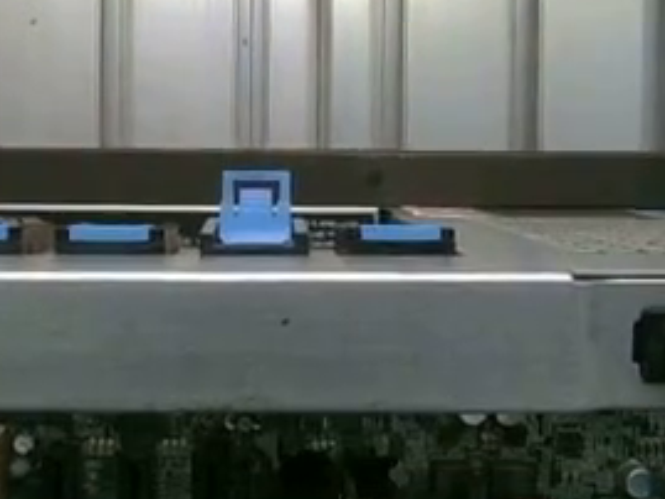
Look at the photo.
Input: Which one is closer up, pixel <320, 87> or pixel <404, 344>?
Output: pixel <404, 344>
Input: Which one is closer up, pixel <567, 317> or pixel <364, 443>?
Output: pixel <567, 317>
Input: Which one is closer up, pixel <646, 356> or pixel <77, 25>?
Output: pixel <646, 356>
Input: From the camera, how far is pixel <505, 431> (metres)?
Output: 0.275
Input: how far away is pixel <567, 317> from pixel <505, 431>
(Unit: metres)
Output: 0.163
